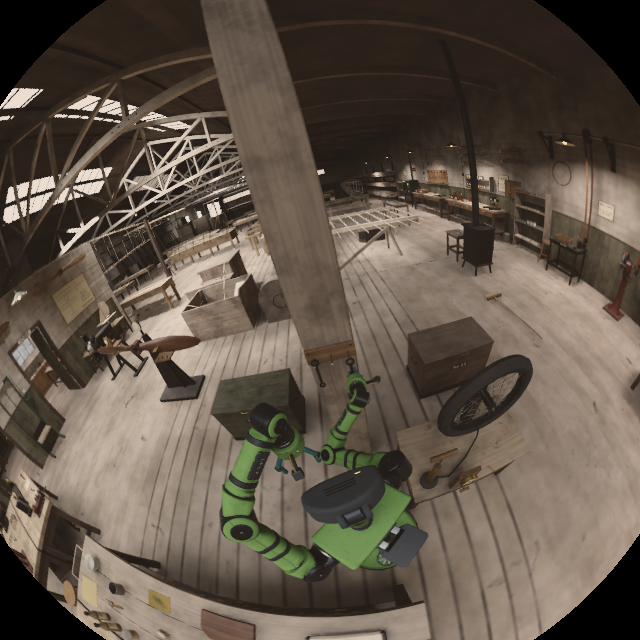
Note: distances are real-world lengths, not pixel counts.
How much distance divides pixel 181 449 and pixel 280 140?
10.294ft

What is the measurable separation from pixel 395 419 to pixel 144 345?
305.7 centimetres

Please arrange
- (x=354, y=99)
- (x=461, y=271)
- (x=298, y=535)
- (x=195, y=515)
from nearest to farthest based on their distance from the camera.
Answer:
1. (x=298, y=535)
2. (x=195, y=515)
3. (x=461, y=271)
4. (x=354, y=99)

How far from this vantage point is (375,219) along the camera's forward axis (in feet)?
30.018

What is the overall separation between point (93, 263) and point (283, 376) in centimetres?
759.1

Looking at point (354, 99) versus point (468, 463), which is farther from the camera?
point (354, 99)

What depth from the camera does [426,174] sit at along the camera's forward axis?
8514 mm

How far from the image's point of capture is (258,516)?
149.5 centimetres

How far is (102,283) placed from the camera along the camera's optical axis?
5.045 meters

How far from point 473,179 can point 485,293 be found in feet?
6.799

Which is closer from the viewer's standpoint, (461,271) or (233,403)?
(233,403)

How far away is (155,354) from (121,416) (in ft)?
5.507

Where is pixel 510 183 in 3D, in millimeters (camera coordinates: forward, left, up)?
(3925, -5084, 3643)

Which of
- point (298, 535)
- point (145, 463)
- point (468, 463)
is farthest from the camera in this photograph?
point (145, 463)

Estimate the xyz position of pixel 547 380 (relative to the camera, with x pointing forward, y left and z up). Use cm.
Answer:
(170.7, -265.5, -70.6)

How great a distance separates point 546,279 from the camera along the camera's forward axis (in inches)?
122.93

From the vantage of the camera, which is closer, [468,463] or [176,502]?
[468,463]

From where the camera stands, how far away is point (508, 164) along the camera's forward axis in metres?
3.825

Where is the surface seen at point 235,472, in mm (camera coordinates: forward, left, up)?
(388, 176, -317)

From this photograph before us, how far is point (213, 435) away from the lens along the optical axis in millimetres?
2335

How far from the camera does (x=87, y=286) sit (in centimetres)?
439.0

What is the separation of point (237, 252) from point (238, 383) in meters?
4.054

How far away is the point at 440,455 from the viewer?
831 mm
